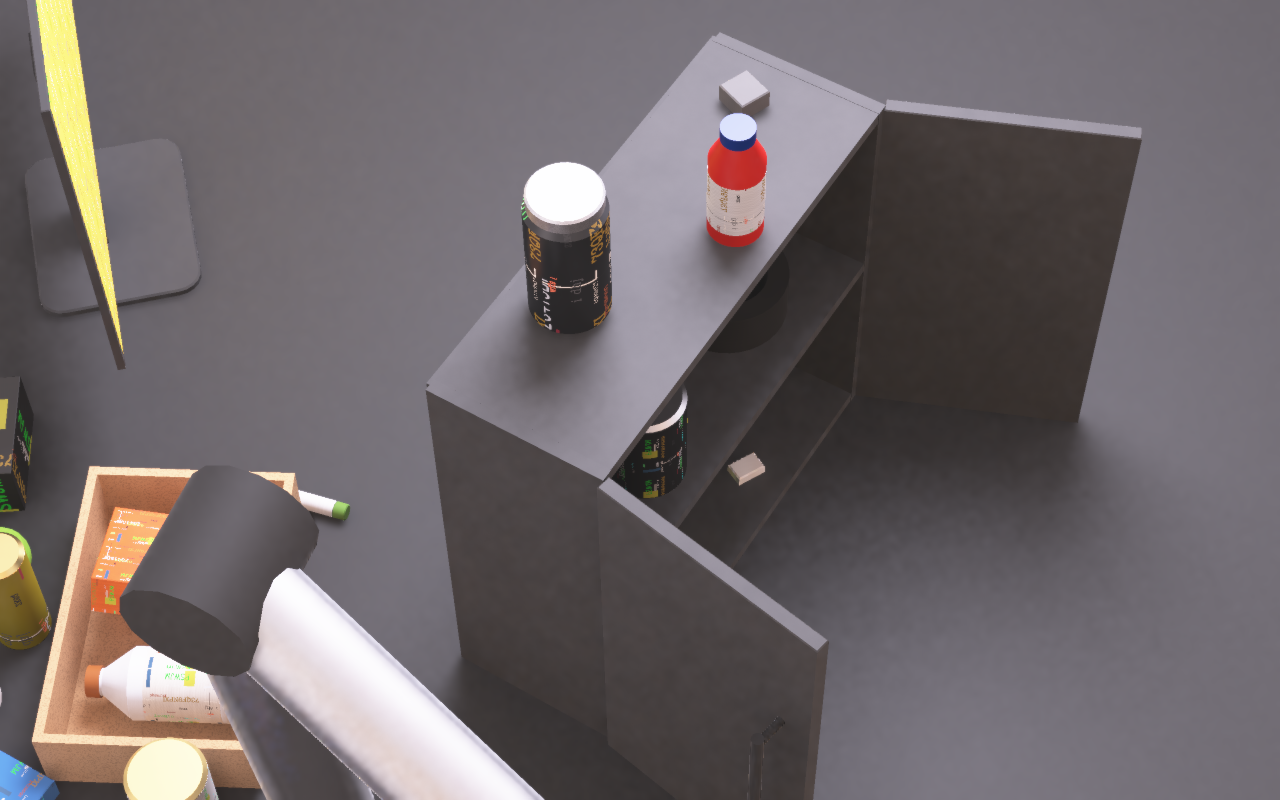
(1) So how far away from us is the block seen at (744,94) in this picture?
Solution: About 7.3 feet
(2) Check which of the monitor seen at (127,193) and the bottle seen at (736,183) is farther from the camera.
Solution: The monitor
(3) depth from camera for the point at (131,637)
Solution: About 7.9 feet
(4) What's the depth of the point at (1063,313) in this frame?
Solution: About 7.9 feet
(5) Give me the depth of the point at (2,501).
Solution: About 8.2 feet
